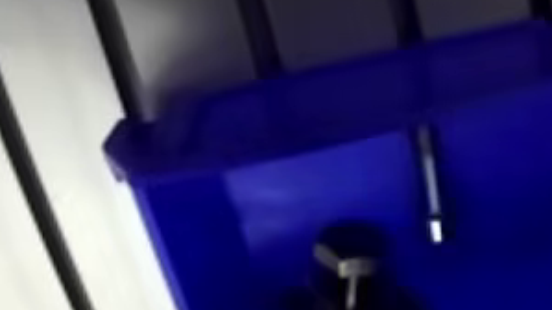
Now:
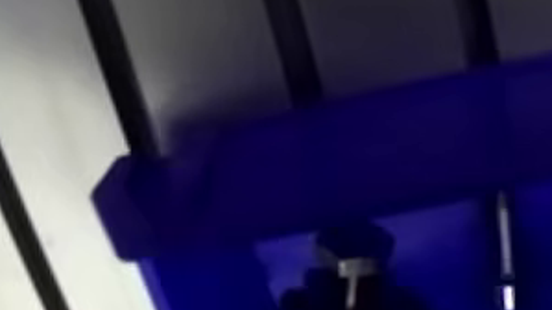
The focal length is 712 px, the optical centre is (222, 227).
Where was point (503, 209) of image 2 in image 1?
[428, 156]
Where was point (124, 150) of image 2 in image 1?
[121, 116]
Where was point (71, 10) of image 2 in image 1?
[79, 2]
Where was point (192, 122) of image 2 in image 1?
[178, 94]
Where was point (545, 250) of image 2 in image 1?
[468, 193]
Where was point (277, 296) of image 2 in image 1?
[247, 237]
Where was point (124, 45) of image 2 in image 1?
[121, 31]
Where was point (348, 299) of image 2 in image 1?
on the gripper
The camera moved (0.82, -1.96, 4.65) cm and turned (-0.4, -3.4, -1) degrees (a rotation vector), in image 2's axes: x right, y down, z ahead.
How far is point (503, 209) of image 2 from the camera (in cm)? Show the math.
In image 1: (428, 156)
Lens distortion: too large to triangulate
Depth by eye ≈ 18.7 cm
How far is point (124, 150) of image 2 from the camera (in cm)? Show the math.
In image 1: (121, 116)
Lens distortion: small
With the camera's turn undone = (121, 116) rotated by (0.4, 3.4, 1) degrees = (166, 110)
Parallax in x = 166 - 124 = 42 px
Pixels from centre = 166 - 222 = -56 px
Depth = (focal length * move right - pixels from centre * move ahead) / parallax = (712 * 0.82 - (-56) * 4.65) / 42 = (583.84 - (-260.4)) / 42 = 844.24 / 42 = 20.1 cm
